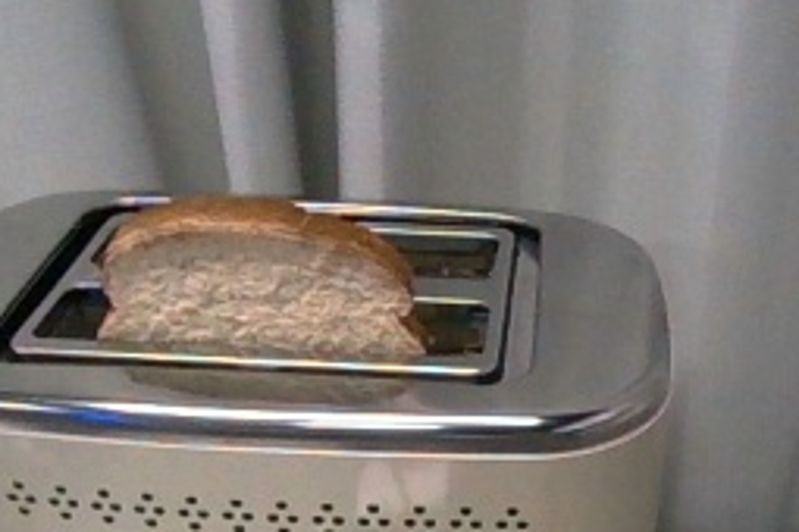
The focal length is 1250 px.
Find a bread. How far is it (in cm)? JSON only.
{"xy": [261, 276], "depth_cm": 36.1}
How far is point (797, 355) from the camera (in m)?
0.577
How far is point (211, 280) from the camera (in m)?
0.362
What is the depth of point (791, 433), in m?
0.601
